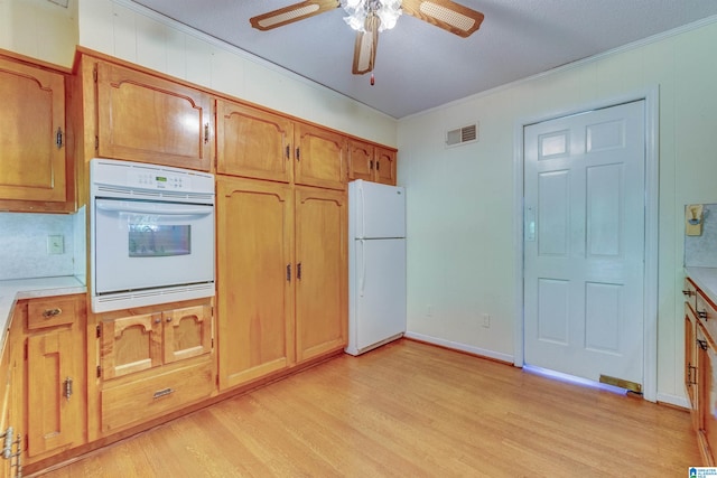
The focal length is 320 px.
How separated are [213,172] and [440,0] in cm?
164

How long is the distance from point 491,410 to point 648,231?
165 centimetres

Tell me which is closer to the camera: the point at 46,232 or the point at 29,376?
the point at 29,376

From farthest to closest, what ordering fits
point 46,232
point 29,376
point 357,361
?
point 357,361, point 46,232, point 29,376

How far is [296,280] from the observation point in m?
2.66

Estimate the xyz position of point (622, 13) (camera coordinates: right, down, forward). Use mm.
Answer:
(1606, -1371, 1956)

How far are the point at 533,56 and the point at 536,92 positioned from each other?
393 millimetres

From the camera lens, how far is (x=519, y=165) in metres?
2.83

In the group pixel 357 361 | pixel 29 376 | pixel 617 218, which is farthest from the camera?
pixel 357 361

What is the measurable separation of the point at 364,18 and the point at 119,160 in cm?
150

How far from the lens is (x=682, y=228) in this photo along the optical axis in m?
2.13

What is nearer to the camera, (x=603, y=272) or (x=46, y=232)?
(x=46, y=232)

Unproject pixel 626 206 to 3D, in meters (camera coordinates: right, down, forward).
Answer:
(1.96, -0.24, 2.34)

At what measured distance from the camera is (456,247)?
127 inches

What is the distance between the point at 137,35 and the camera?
1881mm

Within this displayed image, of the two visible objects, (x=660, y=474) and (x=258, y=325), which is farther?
(x=258, y=325)

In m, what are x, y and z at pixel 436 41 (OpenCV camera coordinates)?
(0.54, -1.36, 2.22)

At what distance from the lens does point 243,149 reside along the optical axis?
7.58 ft

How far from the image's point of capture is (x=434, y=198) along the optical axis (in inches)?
134

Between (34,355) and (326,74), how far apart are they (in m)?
2.61

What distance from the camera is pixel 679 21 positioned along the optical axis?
2.05m

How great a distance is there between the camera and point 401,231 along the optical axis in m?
3.56

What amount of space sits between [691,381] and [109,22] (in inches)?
150
